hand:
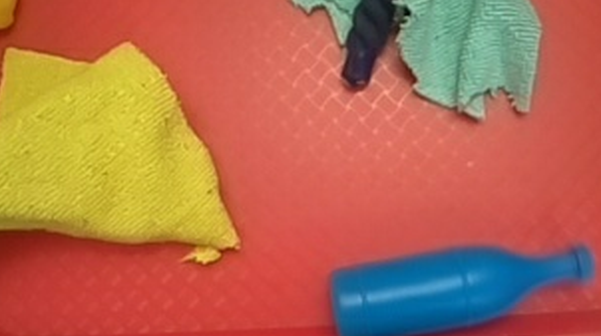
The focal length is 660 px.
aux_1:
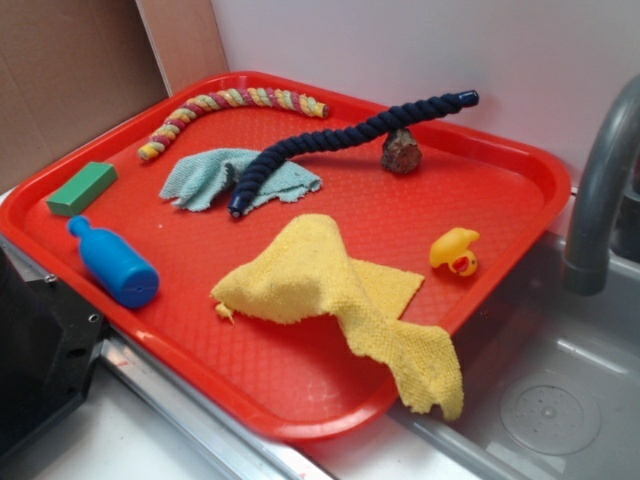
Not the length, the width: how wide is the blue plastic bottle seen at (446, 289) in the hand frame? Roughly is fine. Around 3cm
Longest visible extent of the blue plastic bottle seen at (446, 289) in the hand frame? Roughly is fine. Around 12cm
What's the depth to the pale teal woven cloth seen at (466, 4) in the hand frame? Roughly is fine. Around 32cm
